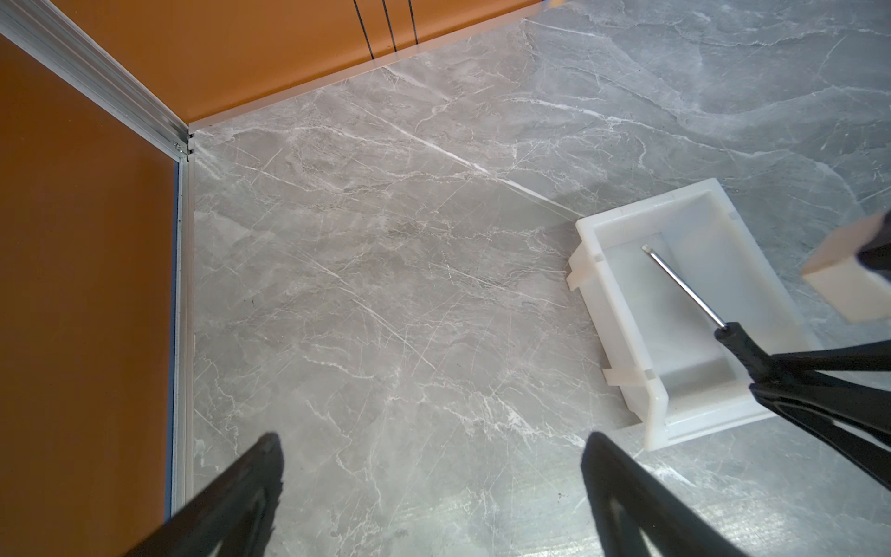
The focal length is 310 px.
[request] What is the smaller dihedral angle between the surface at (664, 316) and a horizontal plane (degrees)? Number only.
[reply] 2
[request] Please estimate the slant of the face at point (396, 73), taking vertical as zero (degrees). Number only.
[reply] 90
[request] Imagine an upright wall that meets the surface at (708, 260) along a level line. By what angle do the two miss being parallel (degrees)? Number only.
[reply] 1
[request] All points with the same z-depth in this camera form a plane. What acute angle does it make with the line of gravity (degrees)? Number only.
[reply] 71
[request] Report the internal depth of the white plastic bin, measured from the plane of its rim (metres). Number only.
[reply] 0.078
